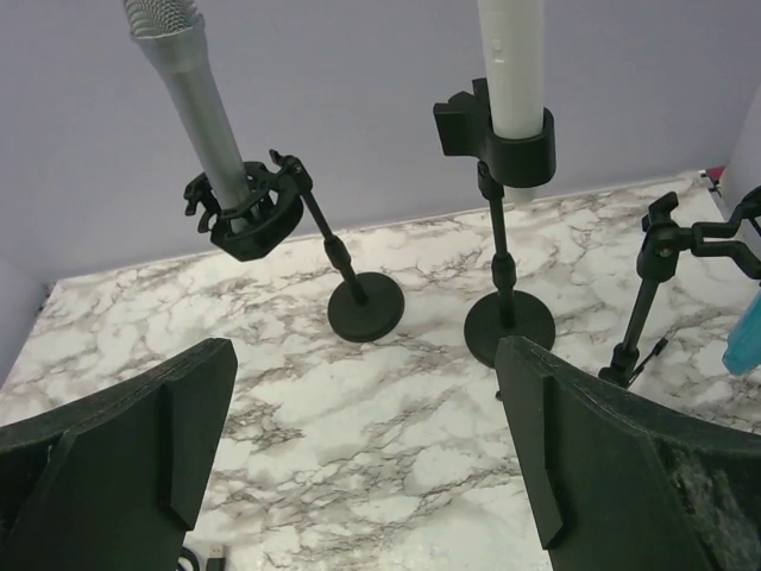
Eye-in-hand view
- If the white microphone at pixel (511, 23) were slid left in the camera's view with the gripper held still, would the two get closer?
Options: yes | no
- yes
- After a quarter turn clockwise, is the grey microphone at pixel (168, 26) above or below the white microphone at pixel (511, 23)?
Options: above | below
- above
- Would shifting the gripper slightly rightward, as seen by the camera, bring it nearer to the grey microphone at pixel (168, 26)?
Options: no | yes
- no
